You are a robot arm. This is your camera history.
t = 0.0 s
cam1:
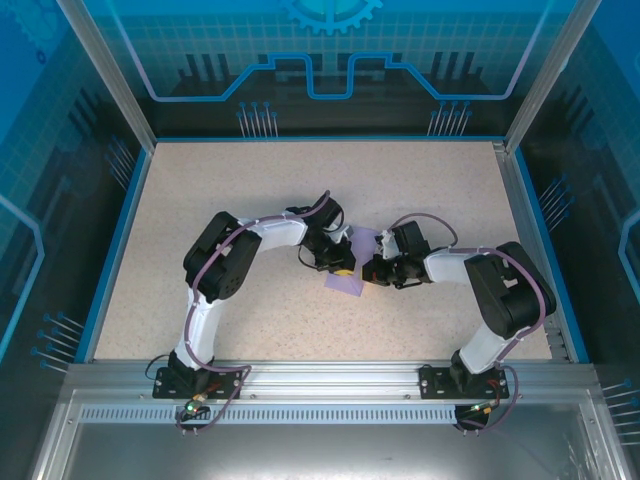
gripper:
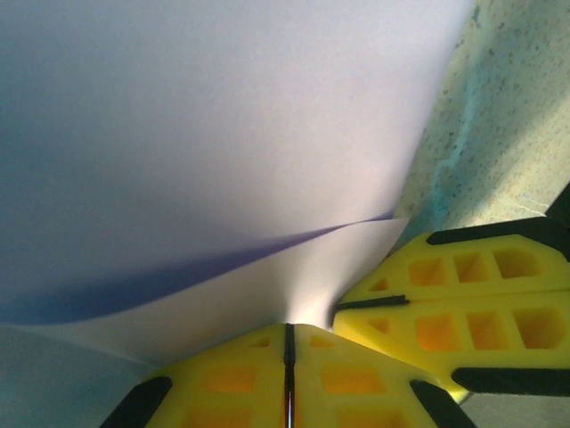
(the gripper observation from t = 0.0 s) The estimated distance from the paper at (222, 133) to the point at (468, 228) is 8.9 cm.
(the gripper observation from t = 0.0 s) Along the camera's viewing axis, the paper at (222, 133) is 5.6 cm out.
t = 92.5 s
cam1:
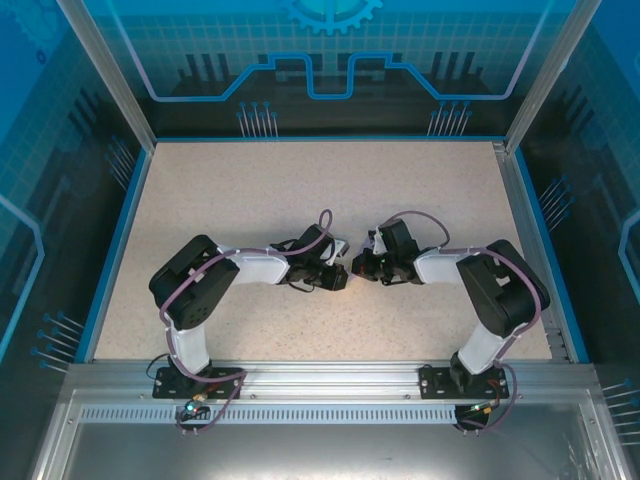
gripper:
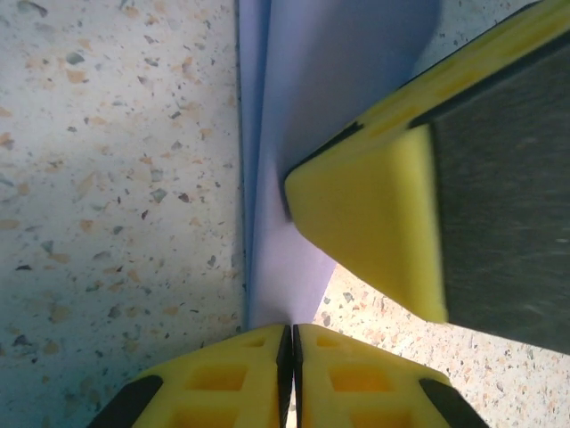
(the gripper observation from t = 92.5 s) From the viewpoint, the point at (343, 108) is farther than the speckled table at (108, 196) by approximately 3.2 cm.
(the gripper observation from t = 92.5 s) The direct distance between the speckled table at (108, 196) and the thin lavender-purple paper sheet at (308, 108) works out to 5.7 cm.
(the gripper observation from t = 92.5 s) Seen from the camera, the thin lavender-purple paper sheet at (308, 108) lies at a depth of 9.8 cm.
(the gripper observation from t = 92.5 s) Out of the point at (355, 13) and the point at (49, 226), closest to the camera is the point at (49, 226).
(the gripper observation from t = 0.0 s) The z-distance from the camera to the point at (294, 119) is 6.5 cm.
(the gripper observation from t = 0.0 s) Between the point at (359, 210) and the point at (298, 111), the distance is 3.9 cm.
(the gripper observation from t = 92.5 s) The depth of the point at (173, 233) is 8.0 cm.
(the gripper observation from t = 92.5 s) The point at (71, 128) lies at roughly 7.0 cm from the camera.
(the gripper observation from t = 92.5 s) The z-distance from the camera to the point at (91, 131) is 7.1 cm.
